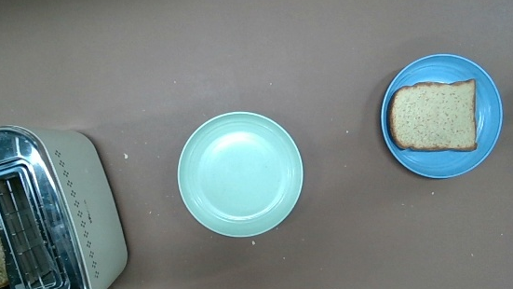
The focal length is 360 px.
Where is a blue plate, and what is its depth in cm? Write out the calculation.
Location: (446, 68)
Opposite edges: (441, 54), (441, 177)
Span in the image = 177 − 54 = 123 px
Physical span ≈ 19.9 cm
Distance from the camera = focal length × physical span / span in the image = 360 × 19.9 / 123 = 58.2 cm
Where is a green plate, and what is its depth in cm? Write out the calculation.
Location: (239, 173)
Opposite edges: (178, 174), (302, 174)
Span in the image = 302 − 178 = 124 px
Physical span ≈ 19.7 cm
Distance from the camera = focal length × physical span / span in the image = 360 × 19.7 / 124 = 57.2 cm
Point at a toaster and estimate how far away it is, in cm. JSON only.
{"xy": [39, 180], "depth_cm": 41.0}
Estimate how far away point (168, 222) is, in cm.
60.0
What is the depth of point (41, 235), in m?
0.41
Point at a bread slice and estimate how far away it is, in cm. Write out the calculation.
Location: (432, 113)
Opposite edges: (389, 115), (474, 115)
Span in the image = 474 − 389 = 85 px
Physical span ≈ 13.7 cm
Distance from the camera = focal length × physical span / span in the image = 360 × 13.7 / 85 = 58.0 cm
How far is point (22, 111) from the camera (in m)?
0.59
